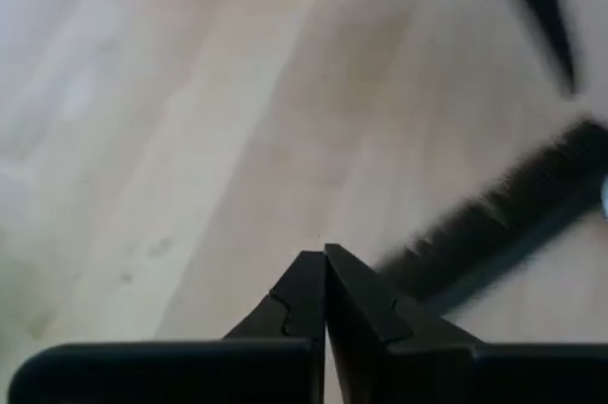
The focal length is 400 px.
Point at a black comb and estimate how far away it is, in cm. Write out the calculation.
Pixel: (492, 231)
Edge pixels: (493, 187), (536, 248)
Size in pixels = √((536 − 493)² + (248 − 187)²) = 75 px
Actual size ≈ 2.6 cm
Distance = focal length × actual size ÷ size in pixels = 400 × 2.6 ÷ 75 = 13.9 cm
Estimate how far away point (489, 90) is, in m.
0.166
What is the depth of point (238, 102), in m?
0.189
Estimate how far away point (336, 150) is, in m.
0.170
